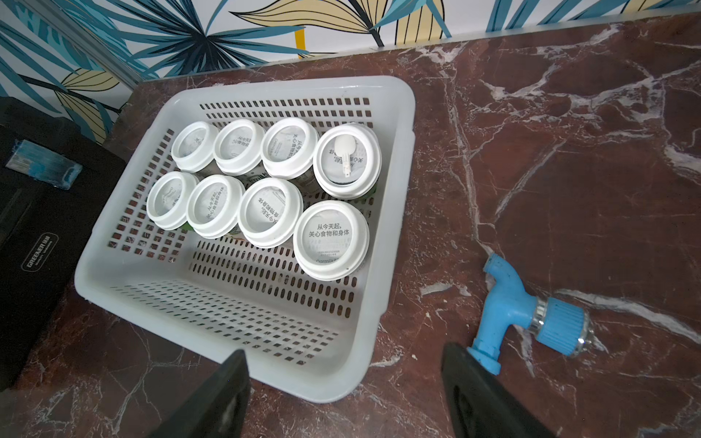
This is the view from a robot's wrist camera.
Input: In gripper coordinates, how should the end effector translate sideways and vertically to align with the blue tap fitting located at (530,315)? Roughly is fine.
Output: Right by 16 cm, down by 7 cm.
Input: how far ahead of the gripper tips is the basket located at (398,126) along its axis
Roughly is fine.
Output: Approximately 17 cm.
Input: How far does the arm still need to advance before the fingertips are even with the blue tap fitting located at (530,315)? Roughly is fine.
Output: Approximately 9 cm.
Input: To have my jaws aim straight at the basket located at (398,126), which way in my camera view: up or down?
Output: Up.
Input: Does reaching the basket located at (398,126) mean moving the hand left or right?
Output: Right.
